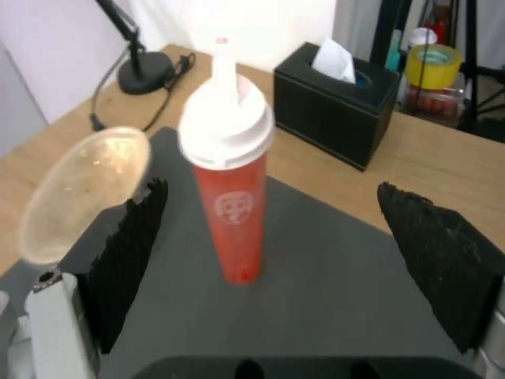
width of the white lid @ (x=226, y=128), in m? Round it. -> 0.08 metres
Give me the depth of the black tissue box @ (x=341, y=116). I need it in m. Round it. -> 0.43 metres
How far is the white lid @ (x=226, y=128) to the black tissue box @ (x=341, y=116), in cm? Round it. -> 29 centimetres
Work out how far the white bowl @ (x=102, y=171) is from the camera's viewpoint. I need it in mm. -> 420 millimetres
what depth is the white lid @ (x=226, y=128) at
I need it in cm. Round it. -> 21 centimetres
